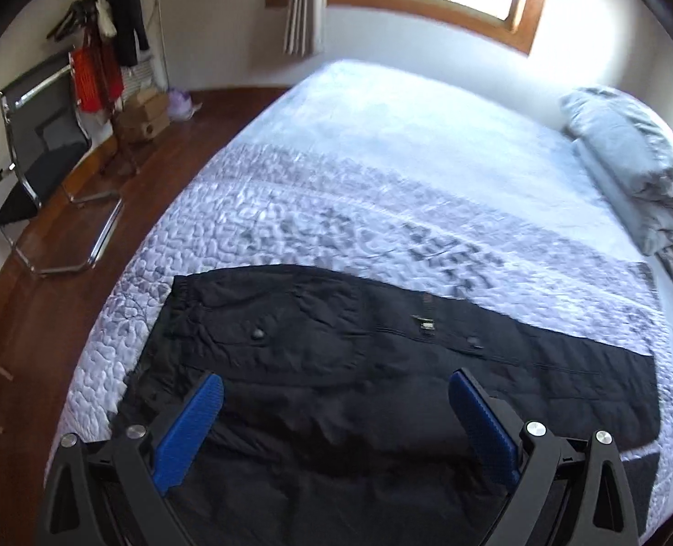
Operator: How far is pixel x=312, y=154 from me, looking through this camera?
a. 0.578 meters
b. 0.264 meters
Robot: a.
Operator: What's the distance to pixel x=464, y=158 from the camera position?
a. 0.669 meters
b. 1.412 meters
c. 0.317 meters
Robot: a.
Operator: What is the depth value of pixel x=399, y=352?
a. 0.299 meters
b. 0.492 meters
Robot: a.
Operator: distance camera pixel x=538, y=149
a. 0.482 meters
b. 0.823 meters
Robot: b.
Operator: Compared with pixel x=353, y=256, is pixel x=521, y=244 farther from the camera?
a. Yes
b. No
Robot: a.
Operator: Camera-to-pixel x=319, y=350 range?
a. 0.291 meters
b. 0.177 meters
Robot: a.
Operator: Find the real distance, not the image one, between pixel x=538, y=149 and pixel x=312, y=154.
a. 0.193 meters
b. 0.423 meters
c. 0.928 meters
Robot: c.
